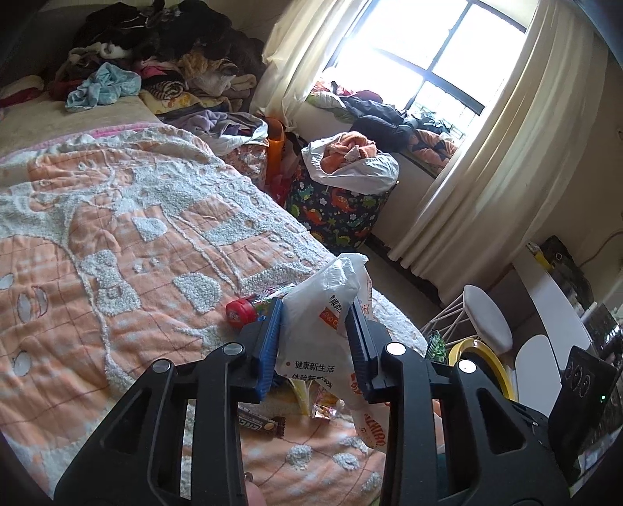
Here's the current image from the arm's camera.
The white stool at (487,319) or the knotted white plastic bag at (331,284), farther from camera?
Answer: The white stool is the more distant one.
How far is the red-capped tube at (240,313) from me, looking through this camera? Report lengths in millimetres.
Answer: It's about 228 mm away.
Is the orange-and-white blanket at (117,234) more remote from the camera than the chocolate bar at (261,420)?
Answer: Yes.
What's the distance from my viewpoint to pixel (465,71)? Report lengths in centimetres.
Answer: Close to 134.2 cm.
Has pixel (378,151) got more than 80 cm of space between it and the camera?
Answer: Yes.
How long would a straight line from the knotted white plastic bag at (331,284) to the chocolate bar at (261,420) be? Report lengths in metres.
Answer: roughly 0.158 m
